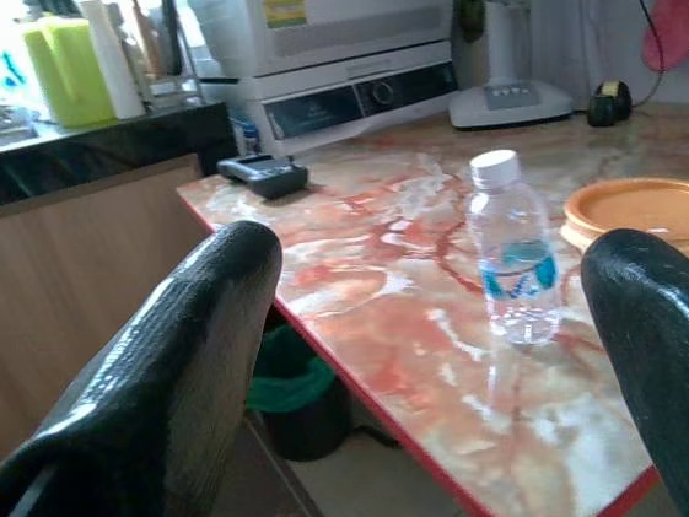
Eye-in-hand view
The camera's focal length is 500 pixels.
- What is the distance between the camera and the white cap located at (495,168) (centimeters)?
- Around 30.6 cm
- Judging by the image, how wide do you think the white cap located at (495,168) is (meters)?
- Around 0.029 m
